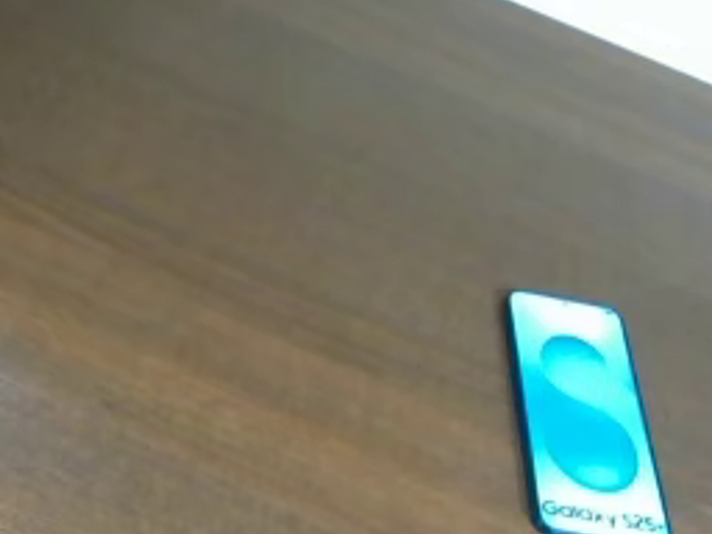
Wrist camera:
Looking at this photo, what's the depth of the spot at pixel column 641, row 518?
The camera is 51.8 centimetres from the spot at pixel column 641, row 518.
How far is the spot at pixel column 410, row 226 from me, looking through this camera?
About 60.4 centimetres from the camera.
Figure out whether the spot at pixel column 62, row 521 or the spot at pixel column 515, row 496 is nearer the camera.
The spot at pixel column 62, row 521.
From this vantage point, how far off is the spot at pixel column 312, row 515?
The camera is 45.0 centimetres from the spot at pixel column 312, row 515.
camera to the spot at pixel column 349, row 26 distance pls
The depth is 71.7 centimetres.
